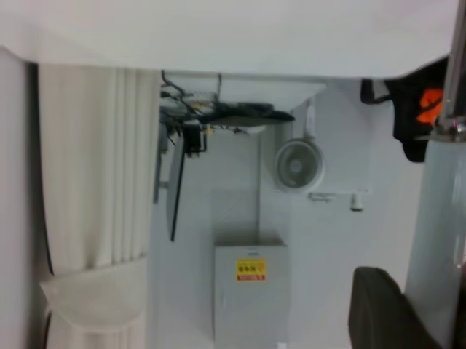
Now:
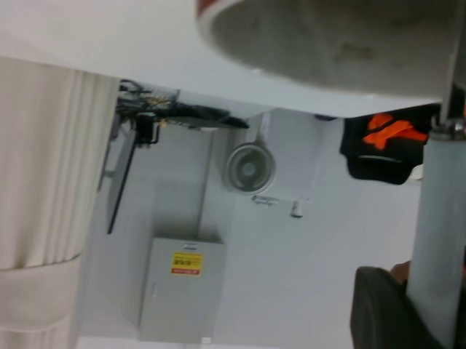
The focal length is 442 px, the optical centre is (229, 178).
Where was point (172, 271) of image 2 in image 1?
[238, 278]
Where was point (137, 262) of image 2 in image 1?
[202, 273]
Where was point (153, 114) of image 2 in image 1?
[199, 121]
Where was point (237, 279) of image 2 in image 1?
[304, 280]
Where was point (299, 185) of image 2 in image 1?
[355, 176]
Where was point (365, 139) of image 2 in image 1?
[418, 118]
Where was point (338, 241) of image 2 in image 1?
[406, 229]
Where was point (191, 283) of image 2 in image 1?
[258, 289]
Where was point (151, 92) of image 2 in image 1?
[193, 95]
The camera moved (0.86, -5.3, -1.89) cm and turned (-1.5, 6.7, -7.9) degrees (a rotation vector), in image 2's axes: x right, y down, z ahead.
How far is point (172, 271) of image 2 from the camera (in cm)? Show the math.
In image 1: (238, 278)
Lens distortion: small
With the camera's turn undone = (238, 278) rotated by (1.5, -6.7, 7.9) degrees = (173, 263)
Shift in y = 263 - 271 = -8 px, too small to triangulate
Depth ~ 292.7 cm
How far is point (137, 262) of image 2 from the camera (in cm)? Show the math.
In image 1: (202, 273)
Lens distortion: small
With the camera's turn undone = (202, 273) rotated by (1.5, -6.7, 7.9) degrees = (138, 254)
Shift in y = 254 - 262 = -8 px, too small to triangulate
Depth ~ 296.0 cm
